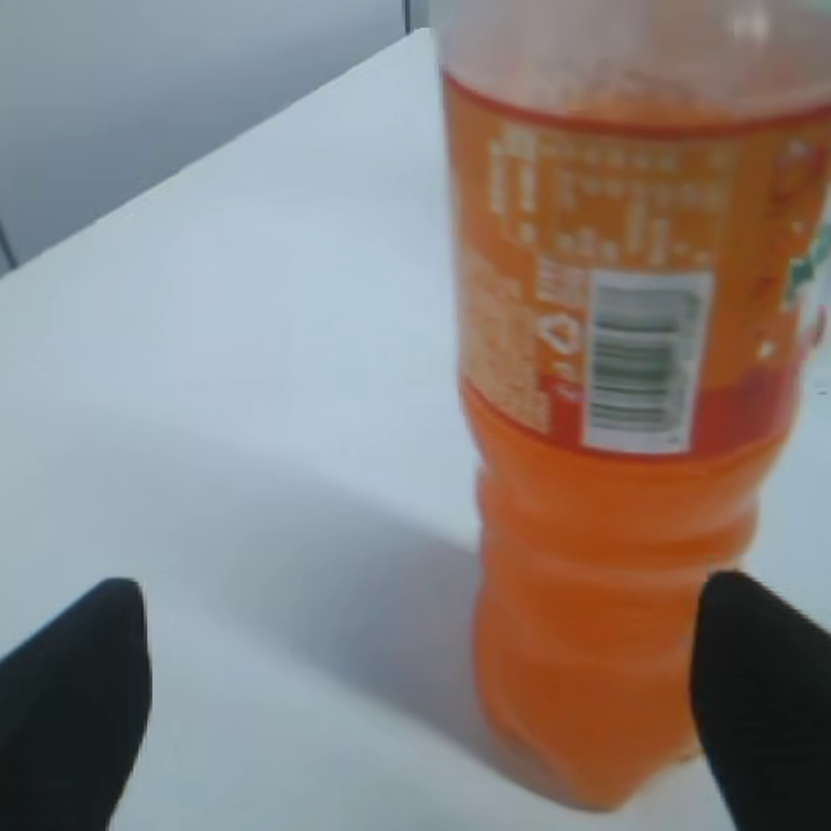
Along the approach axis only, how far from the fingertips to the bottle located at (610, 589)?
39 millimetres.

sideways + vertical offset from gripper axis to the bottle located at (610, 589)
37 millimetres to the right, 21 millimetres down.

